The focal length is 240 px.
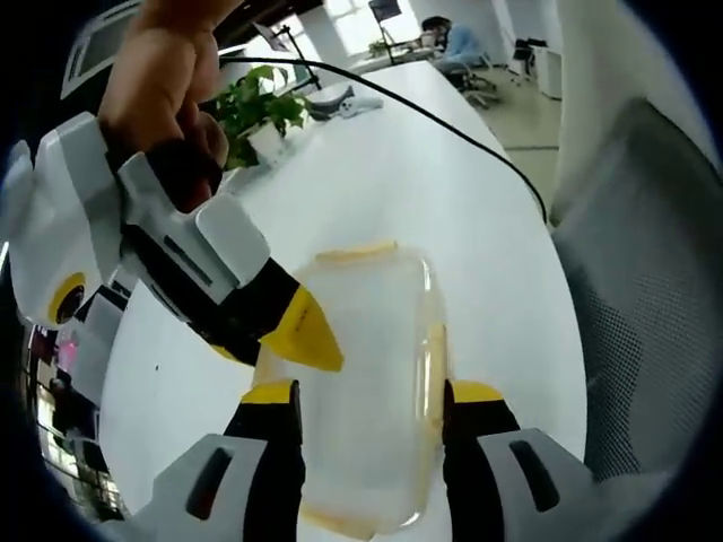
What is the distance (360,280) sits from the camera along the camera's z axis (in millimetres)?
246

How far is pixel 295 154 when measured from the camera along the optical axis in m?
0.554

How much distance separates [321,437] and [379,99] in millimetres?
761

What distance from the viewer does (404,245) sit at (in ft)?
0.826

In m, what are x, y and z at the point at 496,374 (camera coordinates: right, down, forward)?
(0.097, 0.078, 0.151)

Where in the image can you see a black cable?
(455, 131)

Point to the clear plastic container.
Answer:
[367,338]

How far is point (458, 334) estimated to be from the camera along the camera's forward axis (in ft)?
0.592

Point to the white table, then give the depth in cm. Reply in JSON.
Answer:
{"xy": [372, 181], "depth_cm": 34.6}

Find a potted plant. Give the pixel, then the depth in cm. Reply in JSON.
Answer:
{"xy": [266, 113], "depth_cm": 47.1}

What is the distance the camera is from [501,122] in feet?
5.715

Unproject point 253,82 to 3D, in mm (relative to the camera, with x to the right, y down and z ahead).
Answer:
(-300, -496, 428)

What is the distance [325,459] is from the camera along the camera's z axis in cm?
15.2

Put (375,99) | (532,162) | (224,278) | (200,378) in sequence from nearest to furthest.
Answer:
(224,278), (200,378), (375,99), (532,162)

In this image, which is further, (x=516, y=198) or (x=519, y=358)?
(x=516, y=198)

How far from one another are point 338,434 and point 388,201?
0.270 m

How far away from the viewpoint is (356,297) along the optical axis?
236 mm

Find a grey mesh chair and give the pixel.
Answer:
(644, 338)

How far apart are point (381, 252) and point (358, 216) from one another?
0.077 metres

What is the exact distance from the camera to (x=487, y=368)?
156 mm

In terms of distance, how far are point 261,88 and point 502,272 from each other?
677 millimetres

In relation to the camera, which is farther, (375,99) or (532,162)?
(532,162)
